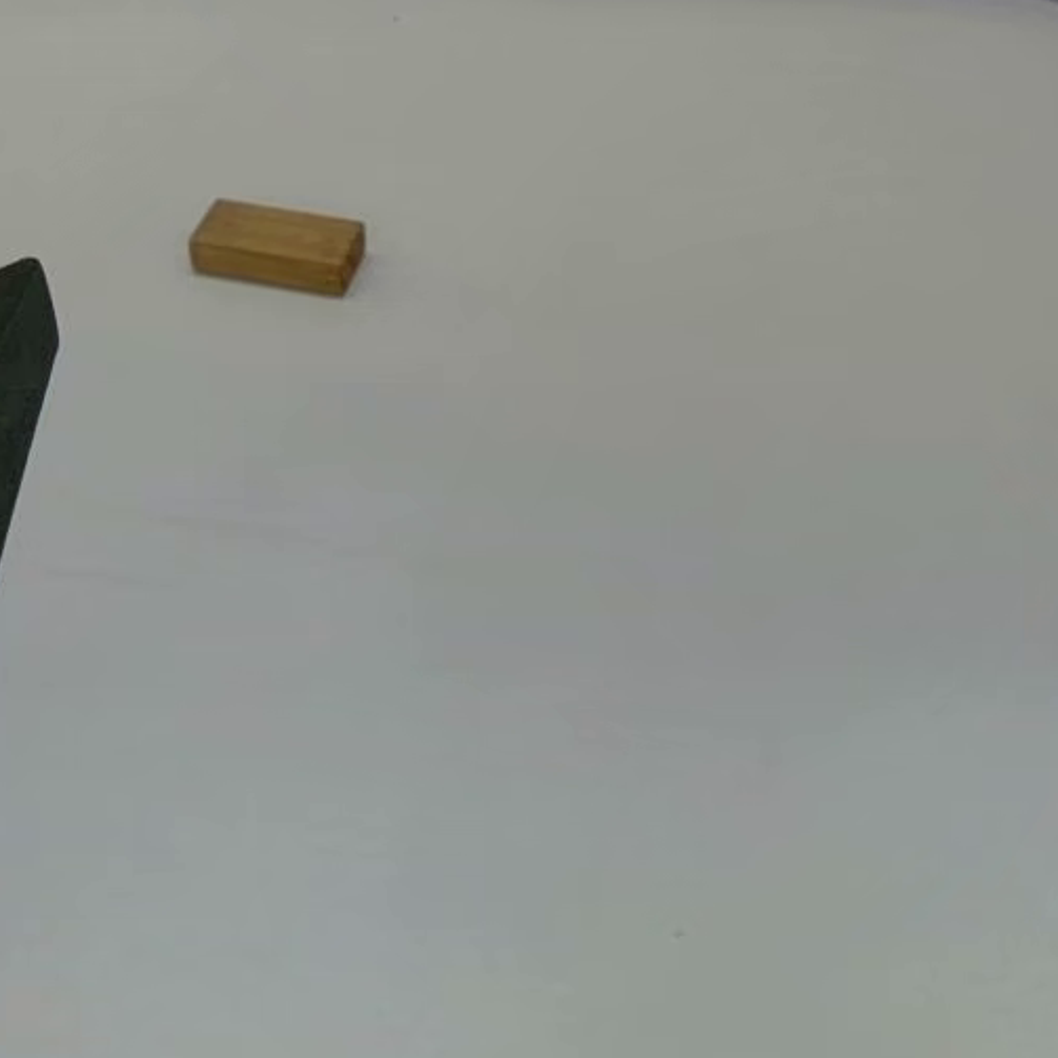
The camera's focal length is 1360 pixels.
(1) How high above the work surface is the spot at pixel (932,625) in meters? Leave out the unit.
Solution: 0.000
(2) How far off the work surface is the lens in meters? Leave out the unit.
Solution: 0.299
